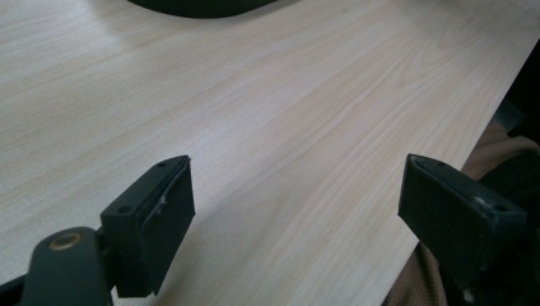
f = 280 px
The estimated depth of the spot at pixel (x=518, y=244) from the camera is 61 millimetres.
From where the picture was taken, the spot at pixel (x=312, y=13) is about 223 millimetres away.
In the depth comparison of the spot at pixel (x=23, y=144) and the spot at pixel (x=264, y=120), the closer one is the spot at pixel (x=23, y=144).
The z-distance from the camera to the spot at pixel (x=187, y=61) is 167 millimetres.
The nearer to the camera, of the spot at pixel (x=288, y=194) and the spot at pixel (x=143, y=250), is the spot at pixel (x=143, y=250).
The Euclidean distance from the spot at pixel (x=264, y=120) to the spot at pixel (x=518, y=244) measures 125 millimetres.
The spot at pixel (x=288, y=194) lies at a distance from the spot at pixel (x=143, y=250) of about 92 millimetres.
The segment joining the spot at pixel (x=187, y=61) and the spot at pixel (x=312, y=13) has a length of 117 millimetres.
